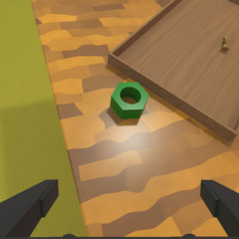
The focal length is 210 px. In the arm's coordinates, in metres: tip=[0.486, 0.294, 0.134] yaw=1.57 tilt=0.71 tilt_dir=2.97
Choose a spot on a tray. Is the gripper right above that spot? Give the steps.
Tray: pixel (200, 60)
Spot straight below the gripper: (116, 208)
Offset right in the image ≈ 0.118 m
Offset up in the image ≈ 0.208 m
Image right, in the arm's axes = (cos(yaw), sin(yaw)) = (cos(1.57), sin(1.57)) = (0.001, 1.000)
Image up, in the arm's axes = (-sin(yaw), cos(yaw)) = (-1.000, 0.001)
Move = offset right · image right + offset up · image up = 0.118 · (0.001, 1.000) + 0.208 · (-1.000, 0.001) = (-0.208, 0.118) m
Goal = tip + move = (0.486, 0.294) + (-0.208, 0.118) = (0.278, 0.412) m
Distance to move = √((-0.208)² + 0.118²) = 0.239 m
Lined up (within 0.02 m)? 0.239 ≥ 0.02, so no
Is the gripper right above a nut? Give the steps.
Nut: pixel (131, 93)
Spot straight below the gripper: (116, 208)
Offset right in the image ≈ 0.013 m
Offset up in the image ≈ 0.129 m
Image right, in the arm's axes = (cos(yaw), sin(yaw)) = (cos(1.57), sin(1.57)) = (0.001, 1.000)
Image up, in the arm's axes = (-sin(yaw), cos(yaw)) = (-1.000, 0.001)
Move = offset right · image right + offset up · image up = 0.013 · (0.001, 1.000) + 0.129 · (-1.000, 0.001) = (-0.129, 0.013) m
Goal = tip + move = (0.486, 0.294) + (-0.129, 0.013) = (0.357, 0.307) m
Distance to move = √((-0.129)² + 0.013²) = 0.130 m
Lined up (within 0.02 m)? 0.130 ≥ 0.02, so no
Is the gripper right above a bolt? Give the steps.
Bolt: pixel (225, 46)
Spot straight below the gripper: (116, 208)
Offset right in the image ≈ 0.158 m
Offset up in the image ≈ 0.234 m
Image right, in the arm's axes = (cos(yaw), sin(yaw)) = (cos(1.57), sin(1.57)) = (0.001, 1.000)
Image up, in the arm's axes = (-sin(yaw), cos(yaw)) = (-1.000, 0.001)
Move = offset right · image right + offset up · image up = 0.158 · (0.001, 1.000) + 0.234 · (-1.000, 0.001) = (-0.234, 0.158) m
Goal = tip + move = (0.486, 0.294) + (-0.234, 0.158) = (0.252, 0.452) m
Distance to move = √((-0.234)² + 0.158²) = 0.282 m
Lined up (within 0.02 m)? 0.282 ≥ 0.02, so no
